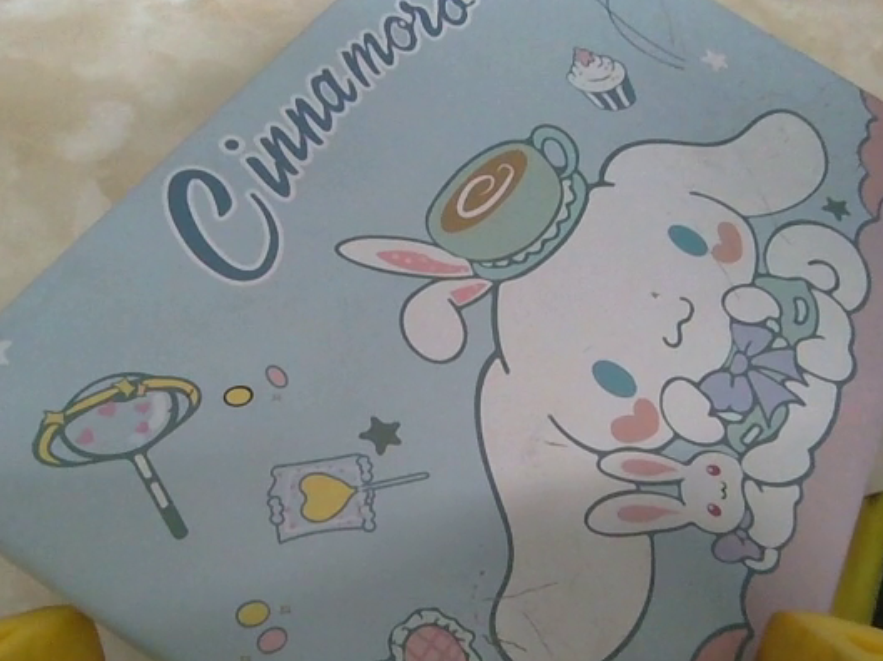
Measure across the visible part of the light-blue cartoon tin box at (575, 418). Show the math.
True size ≈ 12.9 cm
Edges: (180, 147), (830, 593)
Size in pixels = √((830 − 180)² + (593 − 147)²) = 788 px
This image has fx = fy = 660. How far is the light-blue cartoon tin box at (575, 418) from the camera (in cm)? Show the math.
Depth = focal length × true size / size in pixels = 660 × 12.9 / 788 = 10.8 cm
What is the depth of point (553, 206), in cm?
12.3
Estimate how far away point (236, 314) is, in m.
0.105
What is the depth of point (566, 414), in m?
0.106
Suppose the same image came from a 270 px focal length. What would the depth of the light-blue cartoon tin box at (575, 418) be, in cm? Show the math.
Depth = focal length × true size / size in pixels = 270 × 12.9 / 788 = 4.4 cm
